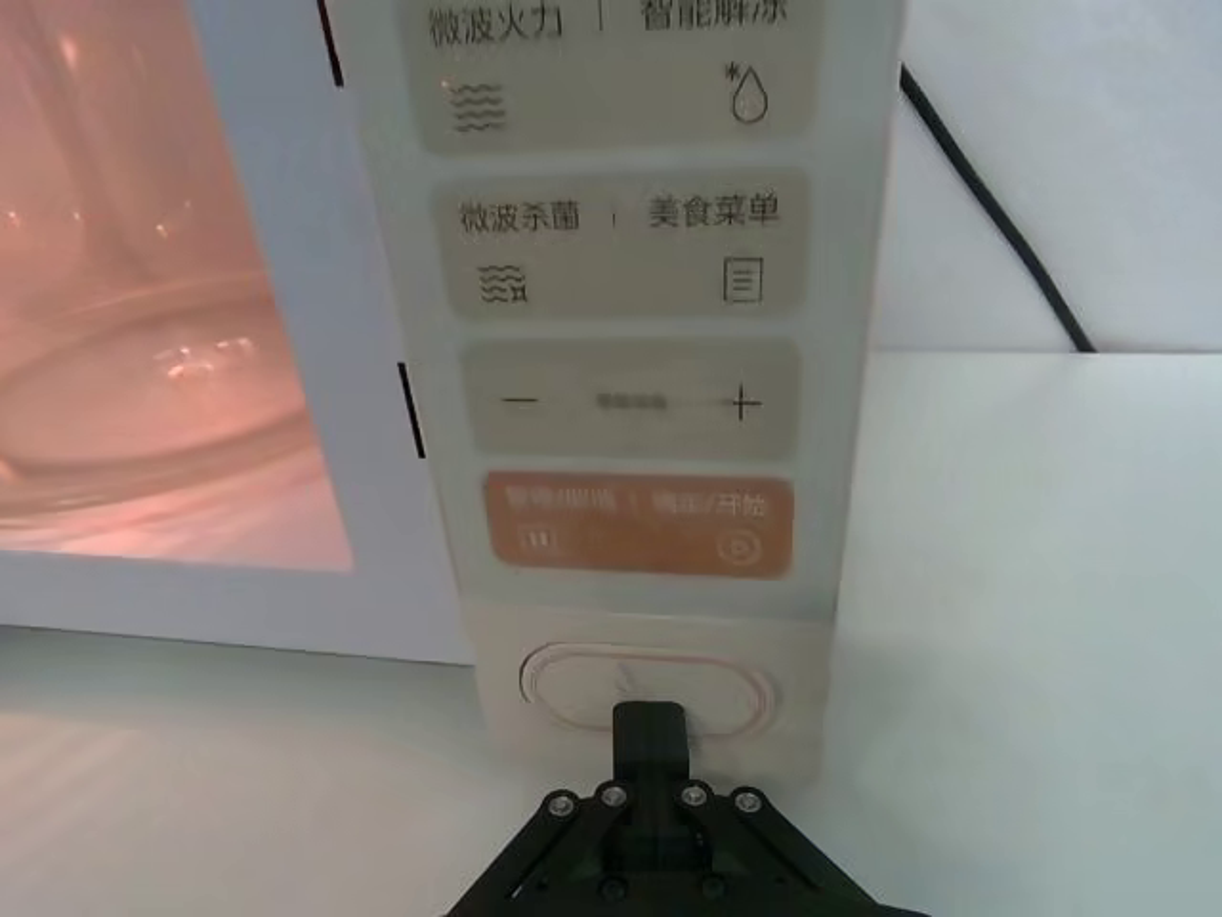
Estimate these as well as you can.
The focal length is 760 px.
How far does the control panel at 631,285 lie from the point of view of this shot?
0.123 metres
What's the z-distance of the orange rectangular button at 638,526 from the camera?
0.149 metres
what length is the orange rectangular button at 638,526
0.061 metres
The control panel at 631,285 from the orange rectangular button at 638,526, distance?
0.049 metres
